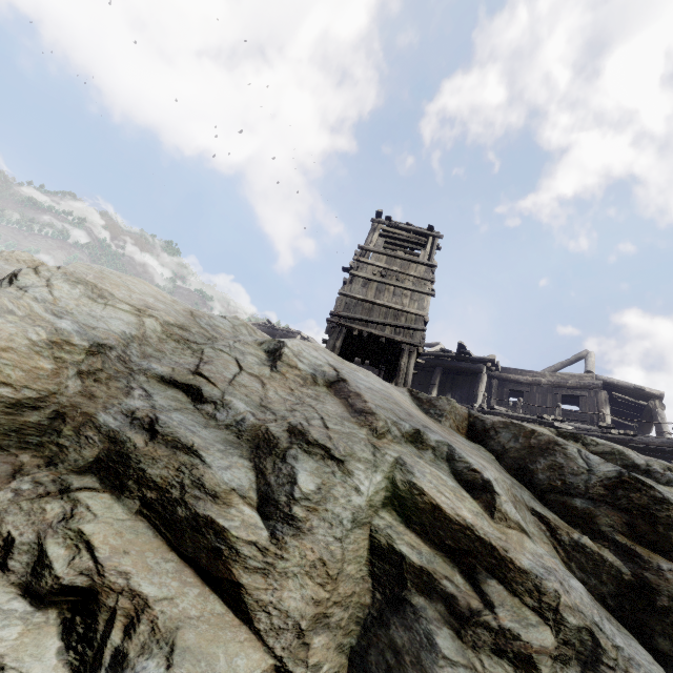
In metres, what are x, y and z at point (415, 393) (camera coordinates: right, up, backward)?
(1.66, -1.20, -7.04)

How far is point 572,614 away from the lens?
131 inches

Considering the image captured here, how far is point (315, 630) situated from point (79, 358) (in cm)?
337

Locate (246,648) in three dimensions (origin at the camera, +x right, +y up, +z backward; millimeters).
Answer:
(-698, -2421, -2613)

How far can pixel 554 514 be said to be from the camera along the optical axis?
5.18 meters

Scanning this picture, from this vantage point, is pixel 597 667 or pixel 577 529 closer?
pixel 597 667

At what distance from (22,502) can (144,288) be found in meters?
3.17

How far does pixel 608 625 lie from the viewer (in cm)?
362

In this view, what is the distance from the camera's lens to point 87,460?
3.14 meters

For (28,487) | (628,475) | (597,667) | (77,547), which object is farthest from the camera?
(628,475)

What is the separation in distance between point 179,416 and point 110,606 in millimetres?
1508

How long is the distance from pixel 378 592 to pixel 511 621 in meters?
1.25

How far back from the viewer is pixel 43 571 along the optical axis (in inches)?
99.5

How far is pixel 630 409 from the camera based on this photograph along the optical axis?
17250 mm

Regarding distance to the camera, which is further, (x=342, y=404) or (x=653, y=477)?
(x=653, y=477)

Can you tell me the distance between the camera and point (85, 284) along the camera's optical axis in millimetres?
4125

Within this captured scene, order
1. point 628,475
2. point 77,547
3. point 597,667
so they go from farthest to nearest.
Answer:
1. point 628,475
2. point 597,667
3. point 77,547

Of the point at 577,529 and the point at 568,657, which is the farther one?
the point at 577,529

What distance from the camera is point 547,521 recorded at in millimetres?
4883

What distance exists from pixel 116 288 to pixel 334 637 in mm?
4665

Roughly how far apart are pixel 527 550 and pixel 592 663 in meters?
1.07

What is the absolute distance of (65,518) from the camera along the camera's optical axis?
276 centimetres

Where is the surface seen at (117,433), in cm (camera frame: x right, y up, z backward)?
(-209, -93, -321)
